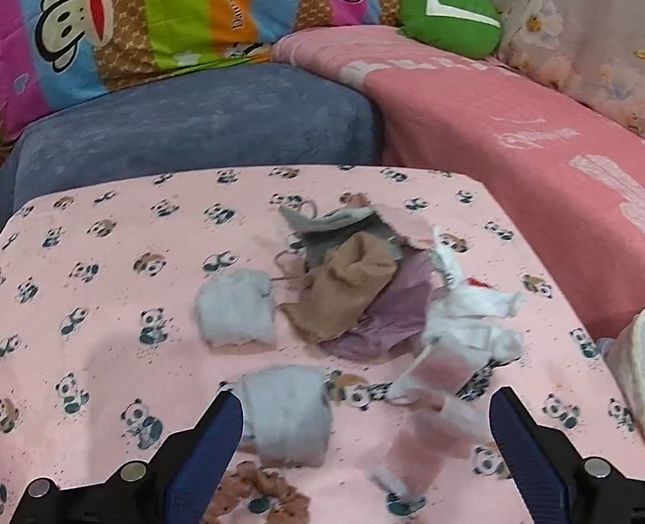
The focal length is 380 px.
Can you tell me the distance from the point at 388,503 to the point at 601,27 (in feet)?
3.976

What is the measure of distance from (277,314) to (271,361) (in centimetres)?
4.3

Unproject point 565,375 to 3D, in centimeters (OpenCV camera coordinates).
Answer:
(20.5, 9.5, 25.9)

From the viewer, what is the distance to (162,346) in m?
0.265

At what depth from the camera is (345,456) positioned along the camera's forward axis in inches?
8.43

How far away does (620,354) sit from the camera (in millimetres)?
277

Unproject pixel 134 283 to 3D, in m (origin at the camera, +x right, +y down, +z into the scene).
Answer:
(-0.173, 0.016, 0.312)

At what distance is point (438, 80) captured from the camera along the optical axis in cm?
70.2

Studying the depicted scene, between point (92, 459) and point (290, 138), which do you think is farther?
point (290, 138)

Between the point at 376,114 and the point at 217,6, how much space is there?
0.479 metres

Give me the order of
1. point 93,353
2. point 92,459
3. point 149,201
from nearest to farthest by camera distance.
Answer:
point 92,459 < point 93,353 < point 149,201

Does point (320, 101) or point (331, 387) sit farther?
point (320, 101)

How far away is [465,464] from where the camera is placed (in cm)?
20.9

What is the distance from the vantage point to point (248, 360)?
0.862 ft

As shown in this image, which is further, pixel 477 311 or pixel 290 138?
pixel 290 138

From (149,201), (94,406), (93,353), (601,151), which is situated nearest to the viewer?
(94,406)

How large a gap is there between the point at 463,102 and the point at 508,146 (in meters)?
0.163

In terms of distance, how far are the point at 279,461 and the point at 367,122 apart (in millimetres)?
685

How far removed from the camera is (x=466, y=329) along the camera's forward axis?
24.5 cm

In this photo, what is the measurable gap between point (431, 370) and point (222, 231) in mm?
241

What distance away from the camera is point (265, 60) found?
3.068 feet

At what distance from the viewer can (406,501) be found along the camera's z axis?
19.1 centimetres

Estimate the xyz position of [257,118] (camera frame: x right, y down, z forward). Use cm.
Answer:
(-12.1, -25.6, 63.3)
